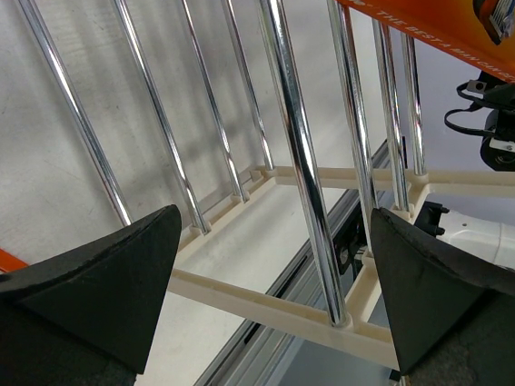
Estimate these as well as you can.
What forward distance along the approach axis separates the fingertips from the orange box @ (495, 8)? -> About 9.2 cm, forward only.
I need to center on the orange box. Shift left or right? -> That's right.
